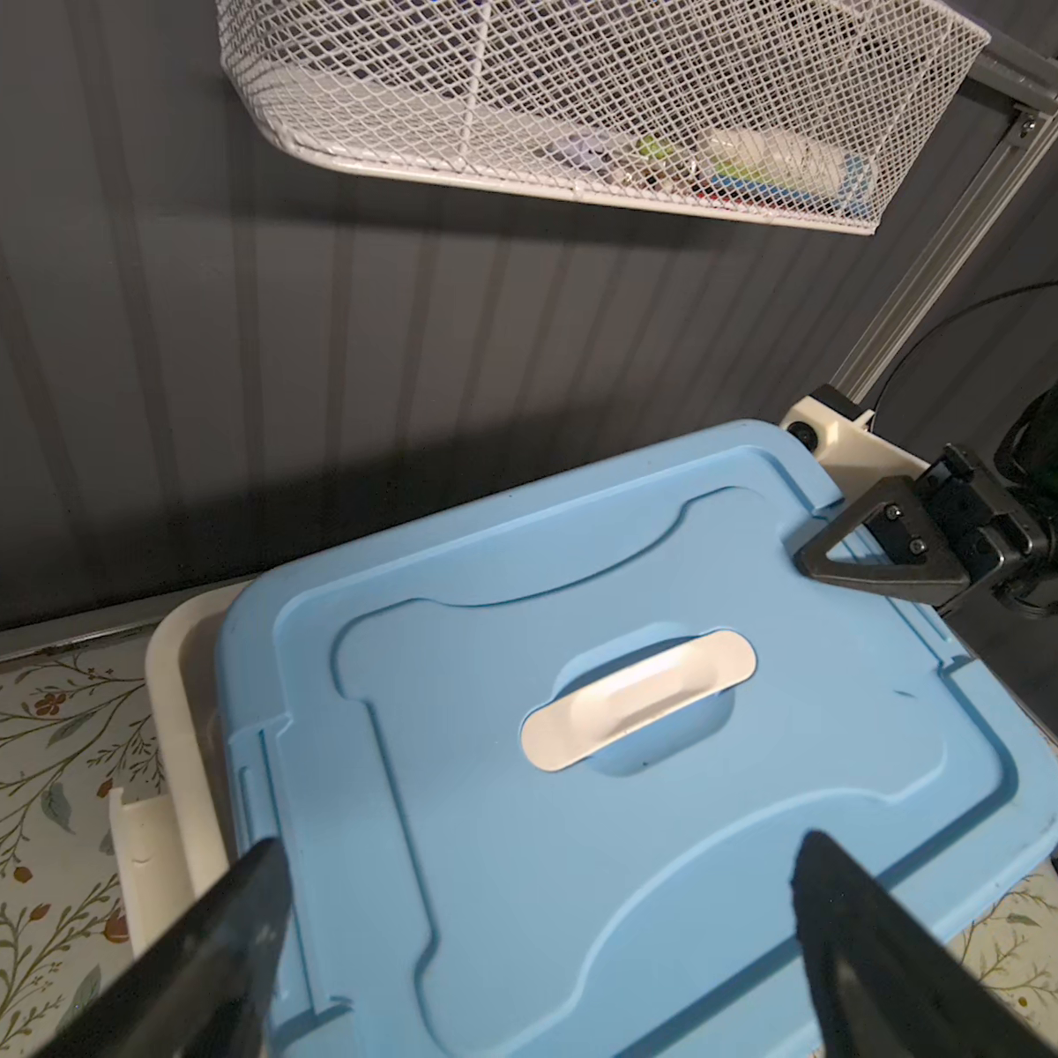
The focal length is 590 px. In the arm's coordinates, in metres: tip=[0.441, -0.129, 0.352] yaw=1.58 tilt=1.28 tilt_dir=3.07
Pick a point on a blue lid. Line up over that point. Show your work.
Blue lid: at (530, 912)
Going straight down, the gripper lands at: (421, 1035)
Gap right in the image ≈ 0.032 m
Gap up in the image ≈ 0.032 m
Image right, in the arm's axes = (cos(yaw), sin(yaw)) = (cos(1.58), sin(1.58)) = (-0.009, 1.000)
Image up, in the arm's axes = (-sin(yaw), cos(yaw)) = (-1.000, -0.009)
Move = gap right * image right + gap up * image up = 0.032 * (-0.009, 1.000) + 0.032 * (-1.000, -0.009) = (-0.032, 0.032) m
Target = tip + move = (0.441, -0.129) + (-0.032, 0.032) = (0.409, -0.097) m
Distance to move = sqrt((-0.032)^2 + 0.032^2) = 0.045 m
Lined up already (within 0.02 m)? 0.045 >= 0.02, so no
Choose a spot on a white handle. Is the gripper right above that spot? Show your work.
White handle: at (694, 670)
Going straight down, the gripper lands at: (421, 1035)
Gap right in the image ≈ 0.101 m
Gap up in the image ≈ 0.119 m
Image right, in the arm's axes = (cos(yaw), sin(yaw)) = (cos(1.58), sin(1.58)) = (-0.009, 1.000)
Image up, in the arm's axes = (-sin(yaw), cos(yaw)) = (-1.000, -0.009)
Move = gap right * image right + gap up * image up = 0.101 * (-0.009, 1.000) + 0.119 * (-1.000, -0.009) = (-0.120, 0.100) m
Target = tip + move = (0.441, -0.129) + (-0.120, 0.100) = (0.321, -0.029) m
Distance to move = sqrt((-0.120)^2 + 0.100^2) = 0.156 m
Lined up (within 0.02 m)? 0.156 >= 0.02, so no
